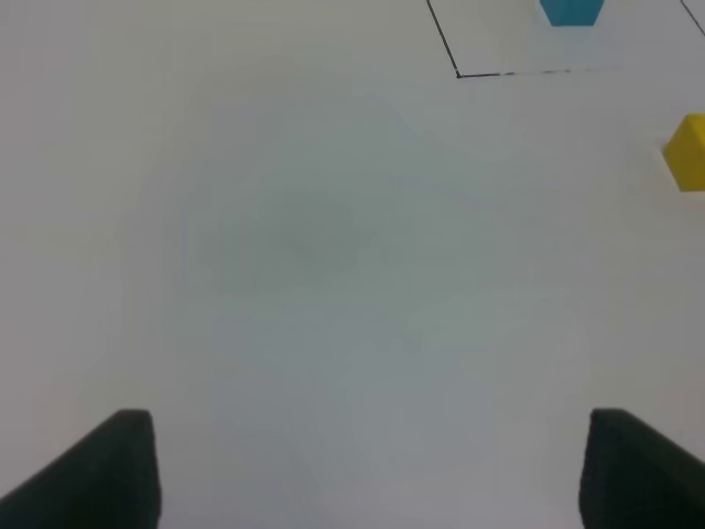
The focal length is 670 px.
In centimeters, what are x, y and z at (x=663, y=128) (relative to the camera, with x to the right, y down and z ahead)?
(23.1, -10.6, 51.0)

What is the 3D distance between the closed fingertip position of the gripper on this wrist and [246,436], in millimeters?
244

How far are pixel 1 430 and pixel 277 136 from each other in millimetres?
253

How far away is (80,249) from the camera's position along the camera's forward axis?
0.408 m

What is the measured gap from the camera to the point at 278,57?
521 mm

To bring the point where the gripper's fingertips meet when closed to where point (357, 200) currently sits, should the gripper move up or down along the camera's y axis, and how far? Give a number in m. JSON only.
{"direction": "up", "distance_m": 0.076}

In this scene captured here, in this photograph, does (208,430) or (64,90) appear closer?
(208,430)

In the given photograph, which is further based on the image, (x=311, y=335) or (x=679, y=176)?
(x=679, y=176)

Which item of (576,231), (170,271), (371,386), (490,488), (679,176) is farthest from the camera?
(679,176)

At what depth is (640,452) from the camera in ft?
0.350

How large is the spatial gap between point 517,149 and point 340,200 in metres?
0.139

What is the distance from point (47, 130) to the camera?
1.507ft

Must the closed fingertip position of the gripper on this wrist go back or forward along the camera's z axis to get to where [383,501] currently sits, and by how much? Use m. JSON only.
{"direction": "forward", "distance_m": 0.216}

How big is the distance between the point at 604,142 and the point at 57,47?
1.356 ft

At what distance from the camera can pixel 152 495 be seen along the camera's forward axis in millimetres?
122

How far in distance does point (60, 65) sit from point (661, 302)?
449mm

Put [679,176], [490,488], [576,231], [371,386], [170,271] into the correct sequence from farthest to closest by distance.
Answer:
1. [679,176]
2. [576,231]
3. [170,271]
4. [371,386]
5. [490,488]

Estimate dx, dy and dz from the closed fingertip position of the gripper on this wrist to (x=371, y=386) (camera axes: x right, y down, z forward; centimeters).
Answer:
(0.4, 3.6, 25.1)

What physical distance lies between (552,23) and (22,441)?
50.3 cm

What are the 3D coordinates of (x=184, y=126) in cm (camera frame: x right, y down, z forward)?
(-12.2, -10.0, 47.2)

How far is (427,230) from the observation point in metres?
0.439

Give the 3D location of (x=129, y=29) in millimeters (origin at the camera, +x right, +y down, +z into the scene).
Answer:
(-178, -186, 525)

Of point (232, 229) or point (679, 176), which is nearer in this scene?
point (232, 229)

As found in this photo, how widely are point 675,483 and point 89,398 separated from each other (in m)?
0.323

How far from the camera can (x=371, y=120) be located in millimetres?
491

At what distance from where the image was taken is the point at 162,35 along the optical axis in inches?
20.62

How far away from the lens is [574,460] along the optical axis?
36.0cm
